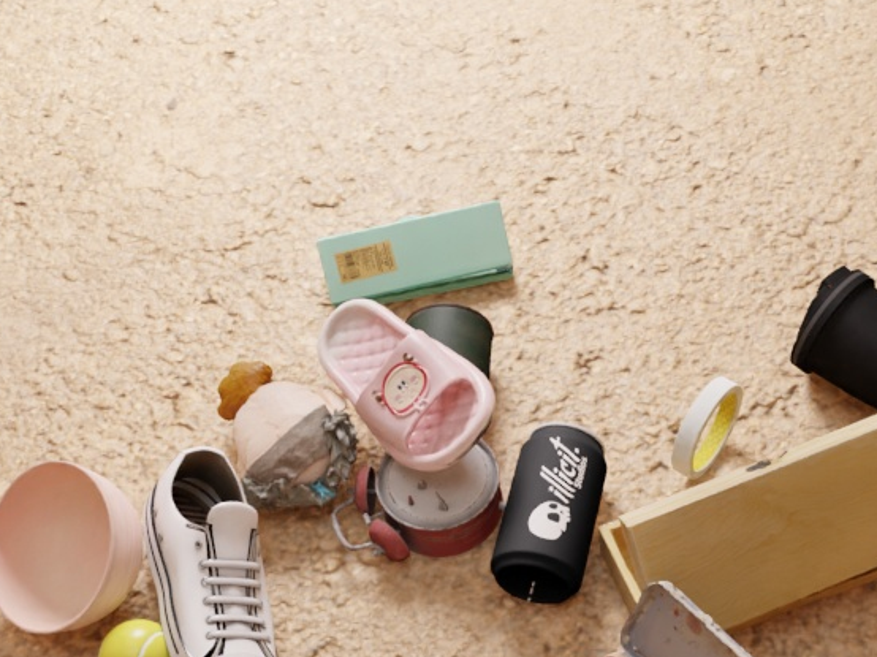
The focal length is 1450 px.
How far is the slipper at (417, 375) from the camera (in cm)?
127.7
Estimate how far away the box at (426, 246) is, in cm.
143.2
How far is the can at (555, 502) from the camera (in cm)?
126.2
